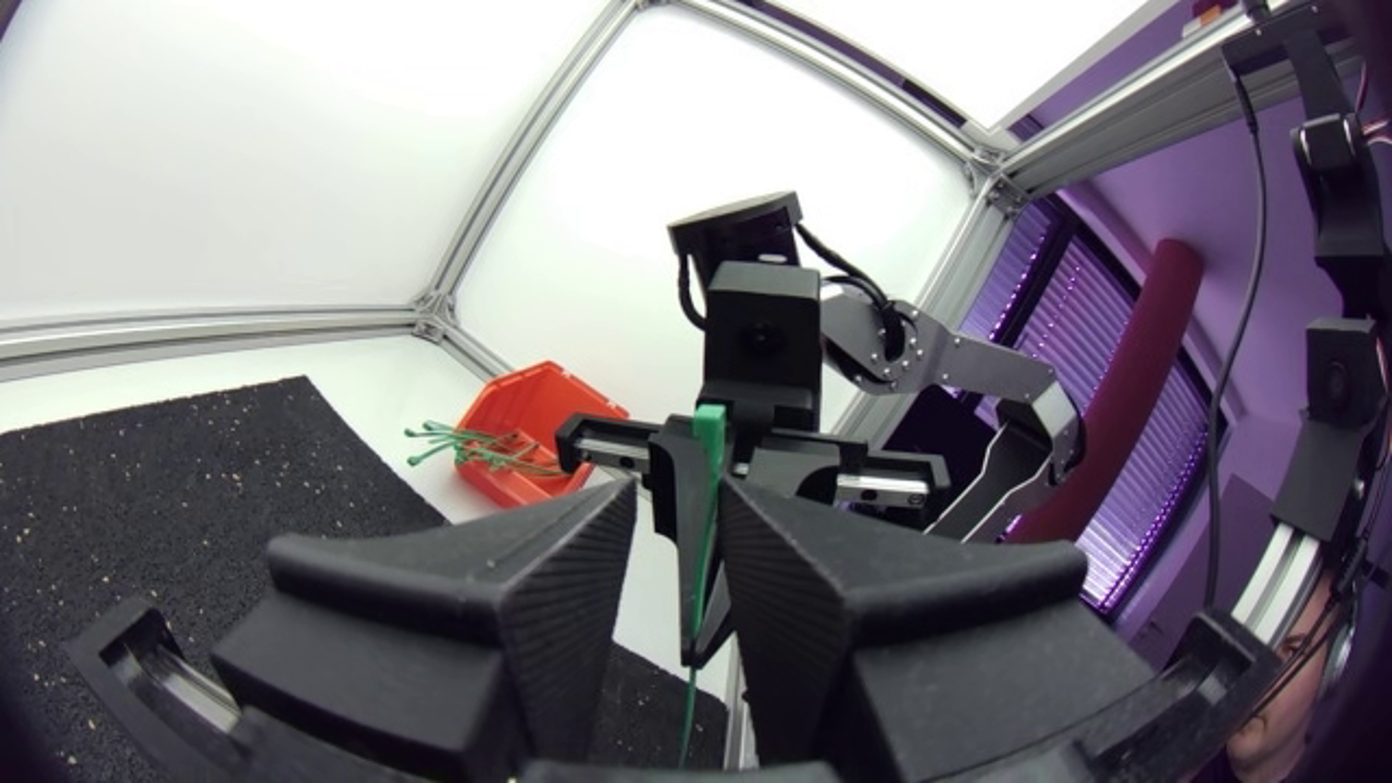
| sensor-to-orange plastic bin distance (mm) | 697 |
